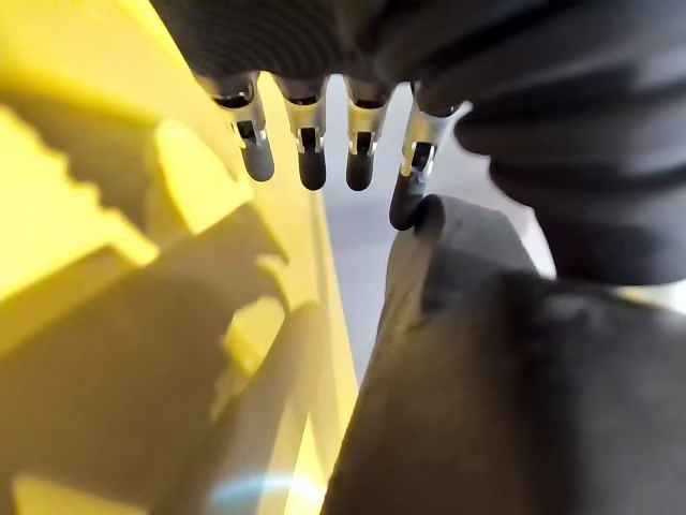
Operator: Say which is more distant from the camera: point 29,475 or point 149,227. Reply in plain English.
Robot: Point 149,227 is deeper.
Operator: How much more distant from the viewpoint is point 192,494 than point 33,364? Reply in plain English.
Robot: 3.0 centimeters farther.
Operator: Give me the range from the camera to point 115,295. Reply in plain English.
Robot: Roughly 9.5 centimeters.
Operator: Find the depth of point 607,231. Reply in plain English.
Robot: It's roughly 6.8 centimeters from the lens.
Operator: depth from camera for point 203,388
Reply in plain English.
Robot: It's 12.3 centimeters away.
